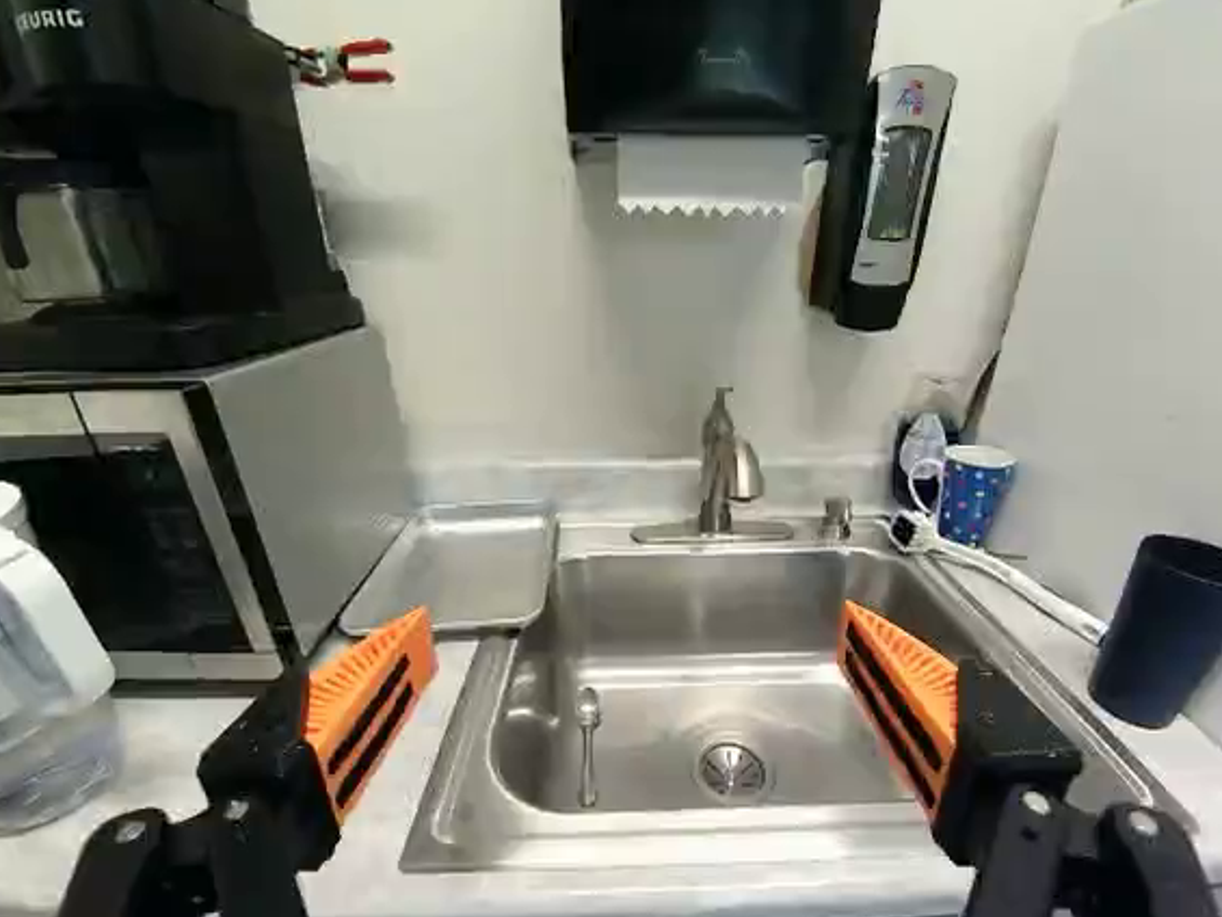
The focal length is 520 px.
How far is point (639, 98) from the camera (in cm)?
48.8
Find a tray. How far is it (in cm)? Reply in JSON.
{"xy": [457, 565], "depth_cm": 75.0}
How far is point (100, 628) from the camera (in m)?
0.480
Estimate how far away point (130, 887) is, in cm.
8.8
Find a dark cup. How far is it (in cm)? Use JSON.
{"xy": [1175, 636], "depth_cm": 43.9}
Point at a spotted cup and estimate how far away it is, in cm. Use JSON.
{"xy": [972, 496], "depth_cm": 73.4}
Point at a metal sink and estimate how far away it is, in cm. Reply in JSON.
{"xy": [788, 842], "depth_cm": 39.8}
